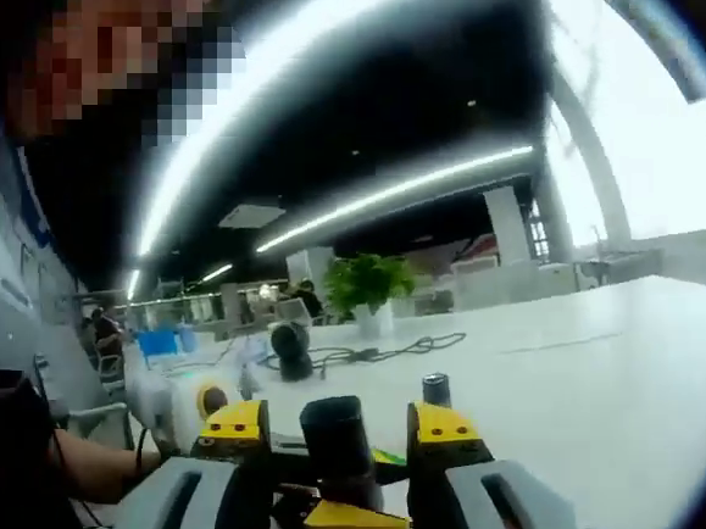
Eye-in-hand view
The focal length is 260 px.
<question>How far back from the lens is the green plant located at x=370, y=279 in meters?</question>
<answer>Somewhere near 0.873m.</answer>
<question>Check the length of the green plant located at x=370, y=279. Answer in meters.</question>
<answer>Roughly 0.305m at its longest.</answer>
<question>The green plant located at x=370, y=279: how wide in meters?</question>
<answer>0.207m wide.</answer>
